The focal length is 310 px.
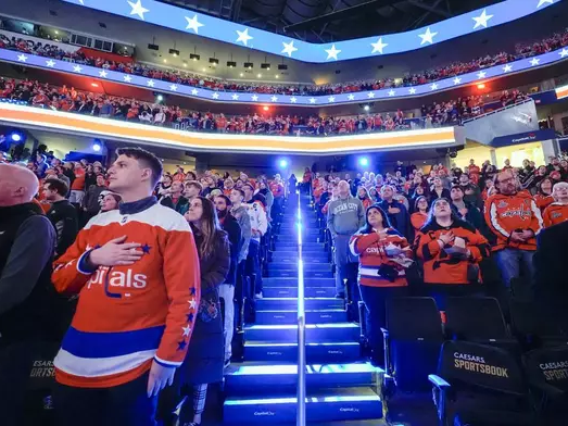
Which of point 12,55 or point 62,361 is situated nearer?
point 62,361

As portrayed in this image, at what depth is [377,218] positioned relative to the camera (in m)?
3.36

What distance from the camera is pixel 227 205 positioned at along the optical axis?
363 centimetres

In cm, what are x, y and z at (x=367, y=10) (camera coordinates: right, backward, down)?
(541, -1967, -1302)

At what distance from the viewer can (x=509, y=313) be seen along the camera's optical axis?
9.05 feet

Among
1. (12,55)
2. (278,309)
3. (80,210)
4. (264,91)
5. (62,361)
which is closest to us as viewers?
(62,361)

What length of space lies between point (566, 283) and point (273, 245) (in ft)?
17.7

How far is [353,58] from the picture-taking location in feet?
66.9

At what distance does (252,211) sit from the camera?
17.2 feet

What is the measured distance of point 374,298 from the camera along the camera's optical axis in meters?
3.07

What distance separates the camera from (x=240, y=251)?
3.55 meters

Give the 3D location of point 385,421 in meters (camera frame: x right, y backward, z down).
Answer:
(0.83, -2.50, 1.70)

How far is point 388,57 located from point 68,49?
19.6 metres

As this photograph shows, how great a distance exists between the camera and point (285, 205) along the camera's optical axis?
10.2m

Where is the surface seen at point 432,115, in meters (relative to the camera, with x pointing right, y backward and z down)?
(8.55, -17.37, -5.56)

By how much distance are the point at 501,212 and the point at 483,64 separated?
1867 cm

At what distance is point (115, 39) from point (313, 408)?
916 inches

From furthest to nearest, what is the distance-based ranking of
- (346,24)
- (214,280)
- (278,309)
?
(346,24)
(278,309)
(214,280)

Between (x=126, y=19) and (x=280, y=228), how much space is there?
658 inches

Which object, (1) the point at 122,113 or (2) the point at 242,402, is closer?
(2) the point at 242,402

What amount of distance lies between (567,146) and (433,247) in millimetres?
15169

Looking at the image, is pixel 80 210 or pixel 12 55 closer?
pixel 80 210

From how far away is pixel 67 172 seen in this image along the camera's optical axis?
25.2 feet
